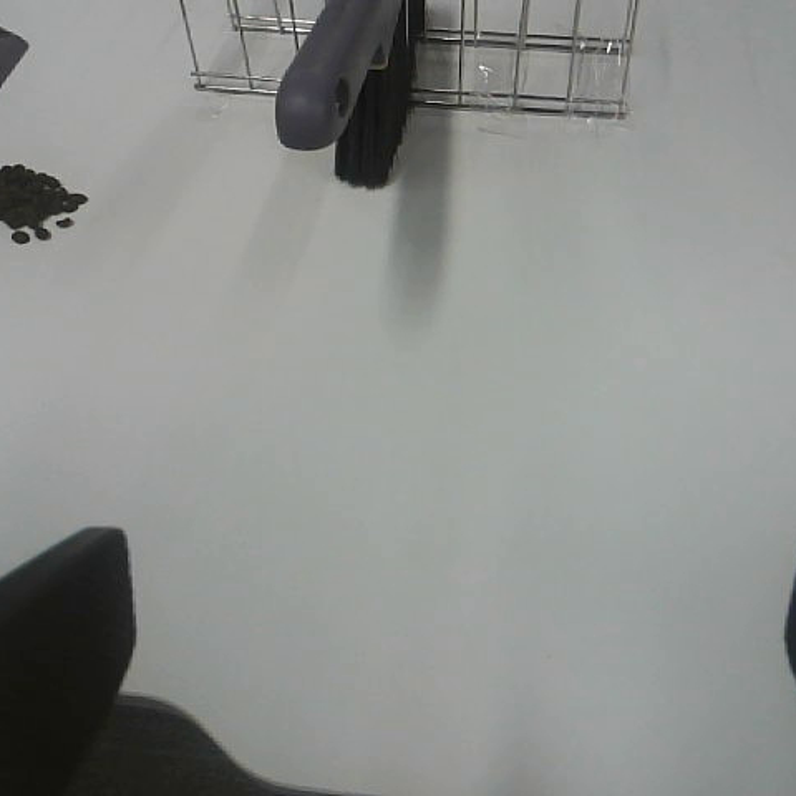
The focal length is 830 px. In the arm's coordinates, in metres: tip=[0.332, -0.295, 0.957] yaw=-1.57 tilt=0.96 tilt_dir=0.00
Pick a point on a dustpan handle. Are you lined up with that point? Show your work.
Dustpan handle: at (352, 33)
Going straight down, the gripper lands: below the picture
Offset right in the picture ~ -0.046 m
Offset up in the picture ~ 0.302 m
Picture right, in the arm's axes = (cos(yaw), sin(yaw)) = (cos(-1.57), sin(-1.57)) = (0.001, -1.000)
Picture up, in the arm's axes = (-sin(yaw), cos(yaw)) = (1.000, 0.001)
Move = offset right * picture right + offset up * picture up = -0.046 * (0.001, -1.000) + 0.302 * (1.000, 0.001) = (0.302, 0.046) m
Target = tip + move = (0.332, -0.295) + (0.302, 0.046) = (0.634, -0.249) m
Length of the move = sqrt(0.302**2 + 0.046**2) = 0.305 m
Lined up (within 0.02 m)? 0.305 >= 0.02, so no
